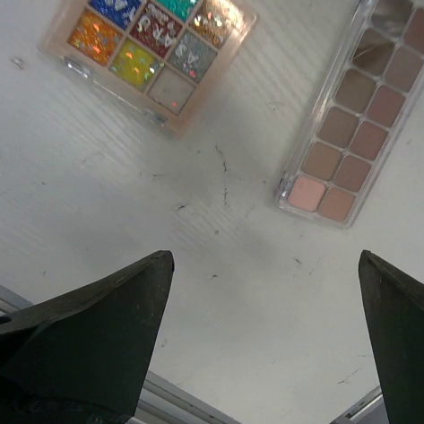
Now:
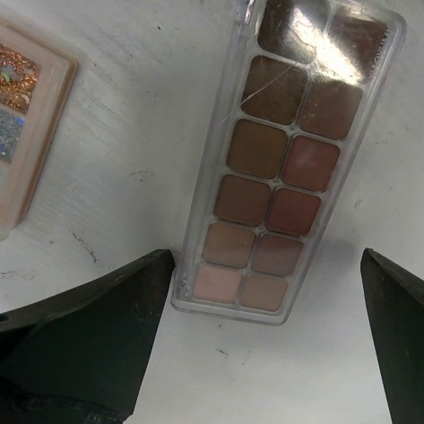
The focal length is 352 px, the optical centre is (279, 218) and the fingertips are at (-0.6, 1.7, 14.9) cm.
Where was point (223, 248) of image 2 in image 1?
[318, 163]
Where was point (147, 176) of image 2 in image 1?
[278, 106]
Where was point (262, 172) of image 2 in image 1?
[355, 107]
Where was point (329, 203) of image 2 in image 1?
[393, 136]
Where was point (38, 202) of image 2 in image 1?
[199, 118]
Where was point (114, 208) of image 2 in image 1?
[249, 128]
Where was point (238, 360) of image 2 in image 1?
[307, 269]
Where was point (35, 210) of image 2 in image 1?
[195, 124]
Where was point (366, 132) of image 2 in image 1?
out of view
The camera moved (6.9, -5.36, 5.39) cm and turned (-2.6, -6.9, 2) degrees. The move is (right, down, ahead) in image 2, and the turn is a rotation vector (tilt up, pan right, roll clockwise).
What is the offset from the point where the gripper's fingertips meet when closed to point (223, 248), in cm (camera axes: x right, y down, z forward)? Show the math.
In image 1: (318, 163)
Lens distortion: small
With the camera's turn undone = (318, 163) rotated by (2.6, 6.9, -2) degrees = (360, 143)
Parallax in x = 360 - 223 = 137 px
Pixels from centre = 360 - 279 = 81 px
Depth = (focal length × move right - pixels from centre × move ahead) / parallax = (352 × 6.9 - 81 × 5.39) / 137 = (2428.8 - 436.59) / 137 = 1992.21 / 137 = 14.5 cm
Right of the camera = (x - centre x) × depth / focal length = (223 - 279) × 14.5 / 352 = -2.3 cm
Down from the camera = (y - centre y) × depth / focal length = (248 - 218) × 14.5 / 352 = 1.2 cm
Offset = (right, down, depth) - fingertips = (-2.3, 1.2, 14.5) - (-0.6, 1.7, 14.9) = (-1.7, -0.5, -0.4) cm
Between the fingers? yes
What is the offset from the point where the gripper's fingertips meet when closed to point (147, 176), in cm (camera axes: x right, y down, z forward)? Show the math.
In image 1: (278, 106)
Lens distortion: small
With the camera's turn undone = (278, 106) rotated by (2.6, 6.9, -2) degrees = (317, 87)
Parallax in x = 317 - 147 = 170 px
Pixels from centre = 317 - 279 = 38 px
Depth = (focal length × move right - pixels from centre × move ahead) / parallax = (352 × 6.9 - 38 × 5.39) / 170 = (2428.8 - 204.82) / 170 = 2223.98 / 170 = 13.1 cm
Right of the camera = (x - centre x) × depth / focal length = (147 - 279) × 13.1 / 352 = -4.9 cm
Down from the camera = (y - centre y) × depth / focal length = (176 - 218) × 13.1 / 352 = -1.6 cm
Offset = (right, down, depth) - fingertips = (-4.9, -1.6, 13.1) - (-0.6, 1.7, 14.9) = (-4.3, -3.3, -1.8) cm
Between the fingers? no
